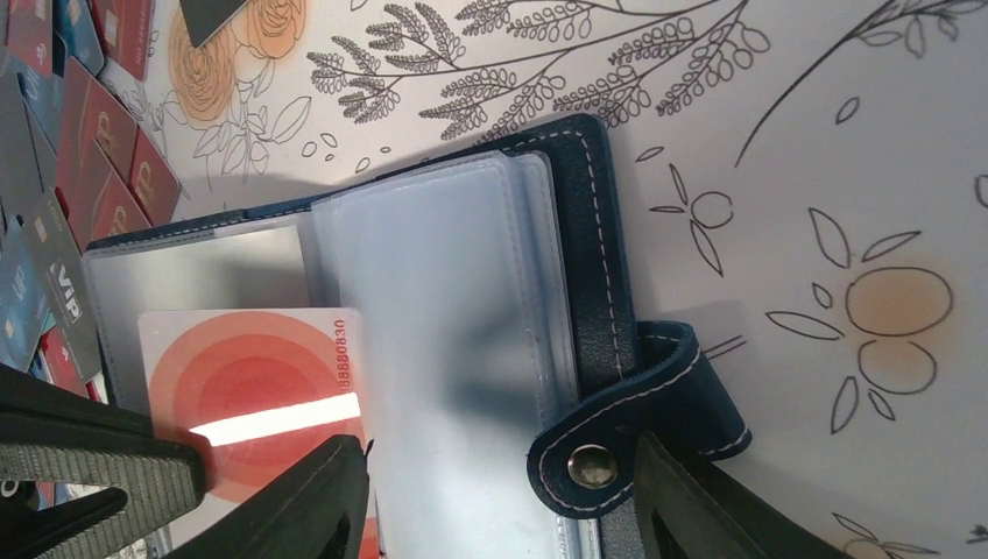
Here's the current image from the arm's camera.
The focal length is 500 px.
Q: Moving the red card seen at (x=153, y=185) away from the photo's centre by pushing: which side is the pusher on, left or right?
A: right
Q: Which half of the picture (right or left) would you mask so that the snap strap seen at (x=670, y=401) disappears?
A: right
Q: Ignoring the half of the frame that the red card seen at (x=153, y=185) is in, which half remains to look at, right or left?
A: right
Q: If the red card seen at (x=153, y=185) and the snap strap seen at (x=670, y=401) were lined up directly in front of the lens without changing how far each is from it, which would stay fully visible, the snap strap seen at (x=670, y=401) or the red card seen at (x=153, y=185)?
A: the snap strap
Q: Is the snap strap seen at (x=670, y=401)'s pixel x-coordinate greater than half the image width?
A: yes
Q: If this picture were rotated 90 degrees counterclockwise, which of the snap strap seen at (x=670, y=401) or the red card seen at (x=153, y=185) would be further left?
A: the red card
